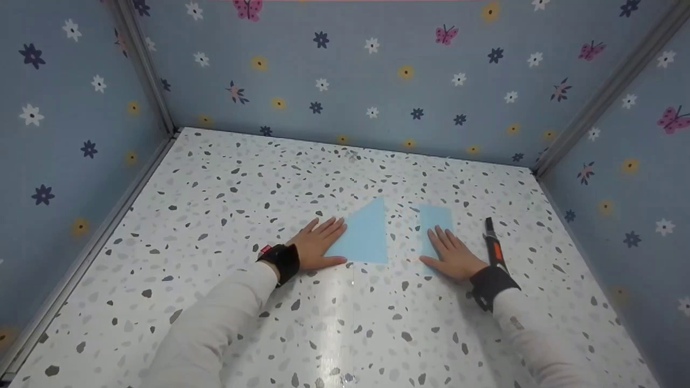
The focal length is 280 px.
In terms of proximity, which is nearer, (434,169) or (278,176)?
(278,176)

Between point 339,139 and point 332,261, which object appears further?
point 339,139

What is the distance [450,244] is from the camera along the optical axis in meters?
0.672

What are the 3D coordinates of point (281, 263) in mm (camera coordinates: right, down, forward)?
(-124, 115, 491)

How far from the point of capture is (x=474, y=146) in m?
0.924

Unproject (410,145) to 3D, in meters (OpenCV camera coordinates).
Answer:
(0.185, -0.169, 0.915)

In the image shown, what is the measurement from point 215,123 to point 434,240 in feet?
2.325

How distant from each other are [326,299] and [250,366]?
16.7cm

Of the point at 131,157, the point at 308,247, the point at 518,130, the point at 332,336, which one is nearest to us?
the point at 332,336

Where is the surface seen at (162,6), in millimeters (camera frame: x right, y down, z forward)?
(-431, -434, 643)

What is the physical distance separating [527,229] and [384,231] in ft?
1.317

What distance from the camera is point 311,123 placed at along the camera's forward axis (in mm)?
858

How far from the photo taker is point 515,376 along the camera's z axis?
20.37 inches

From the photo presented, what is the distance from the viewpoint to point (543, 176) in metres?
0.976

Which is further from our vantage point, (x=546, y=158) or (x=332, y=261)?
(x=546, y=158)

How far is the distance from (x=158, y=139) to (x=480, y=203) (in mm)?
952

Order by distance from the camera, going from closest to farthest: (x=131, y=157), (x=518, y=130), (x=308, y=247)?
(x=308, y=247) → (x=131, y=157) → (x=518, y=130)

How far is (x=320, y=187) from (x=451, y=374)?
0.498m

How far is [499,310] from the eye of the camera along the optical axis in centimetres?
48.5

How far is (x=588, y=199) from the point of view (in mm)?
808

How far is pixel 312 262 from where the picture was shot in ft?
1.912

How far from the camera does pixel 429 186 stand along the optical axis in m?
0.820

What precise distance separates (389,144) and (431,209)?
26.7 centimetres
